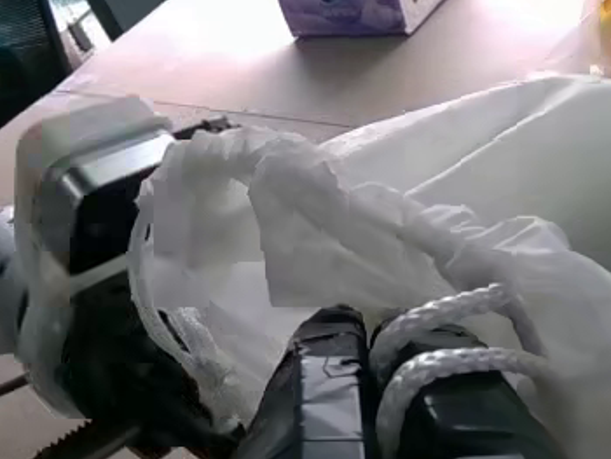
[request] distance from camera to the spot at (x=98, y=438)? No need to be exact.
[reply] approximately 19 cm
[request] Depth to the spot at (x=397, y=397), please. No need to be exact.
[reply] approximately 7 cm
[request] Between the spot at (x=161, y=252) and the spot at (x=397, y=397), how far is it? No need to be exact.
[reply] approximately 8 cm
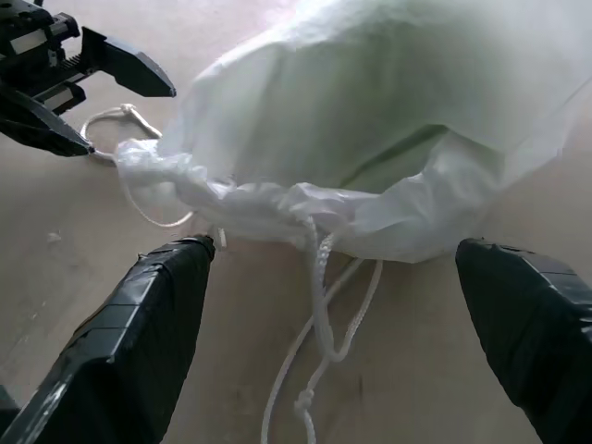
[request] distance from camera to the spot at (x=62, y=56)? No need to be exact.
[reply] approximately 21 cm
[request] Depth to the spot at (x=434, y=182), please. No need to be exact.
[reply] approximately 11 cm
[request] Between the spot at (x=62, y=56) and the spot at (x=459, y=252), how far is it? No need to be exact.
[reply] approximately 24 cm
